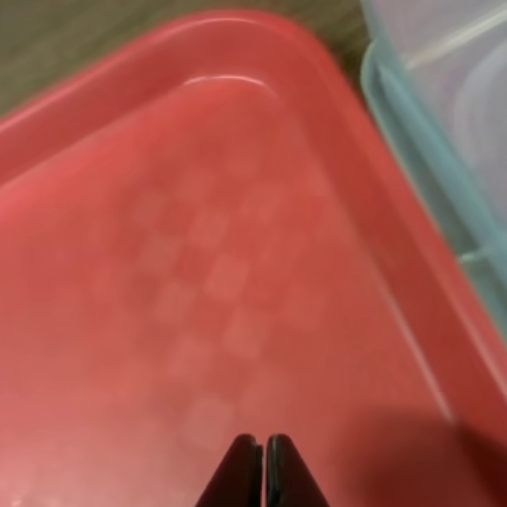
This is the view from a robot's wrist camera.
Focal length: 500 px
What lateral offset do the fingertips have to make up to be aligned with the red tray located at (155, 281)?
My estimate is 1.3 inches to the left.

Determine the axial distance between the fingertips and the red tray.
It's 2.5 inches.

